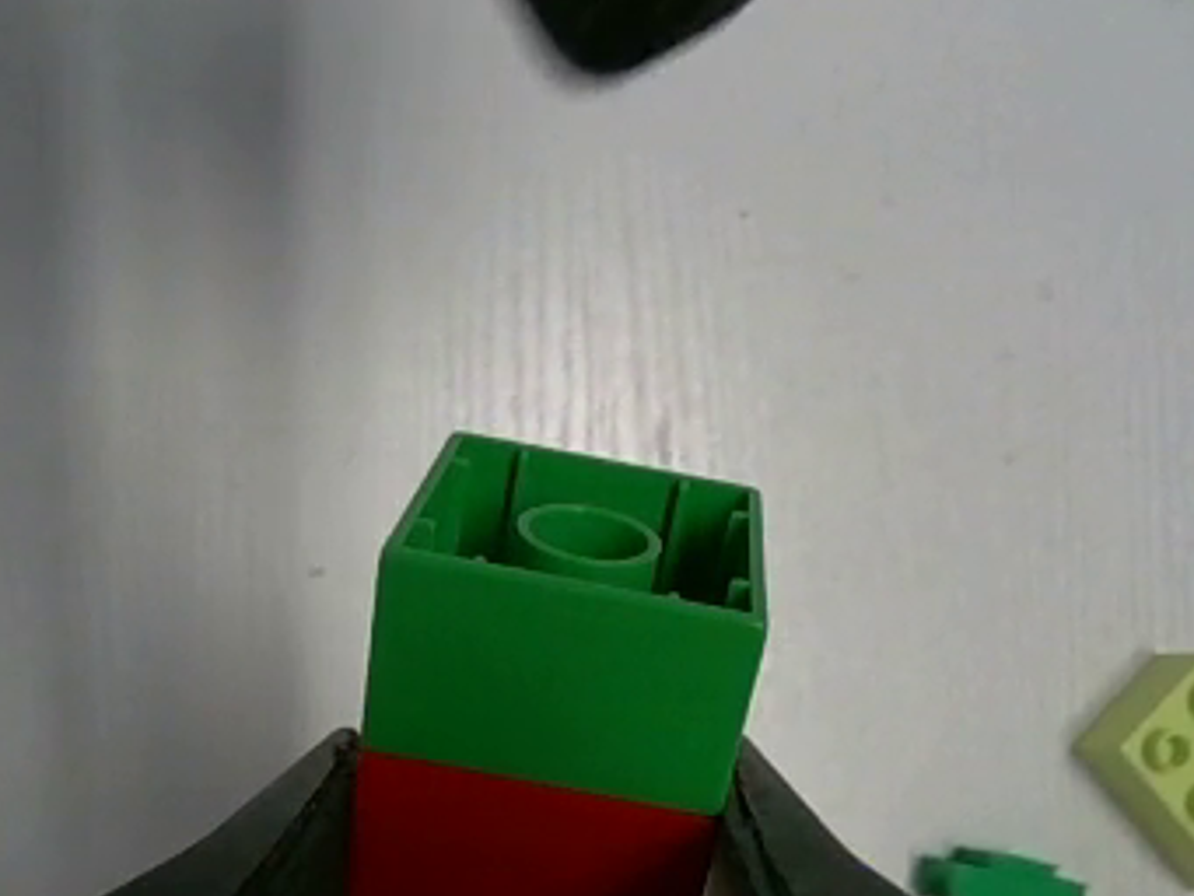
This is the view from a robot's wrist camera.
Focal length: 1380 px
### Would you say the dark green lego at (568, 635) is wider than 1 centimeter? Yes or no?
Yes

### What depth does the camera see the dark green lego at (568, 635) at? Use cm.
11.3 centimeters

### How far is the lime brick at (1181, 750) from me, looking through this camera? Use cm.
30.0 centimeters

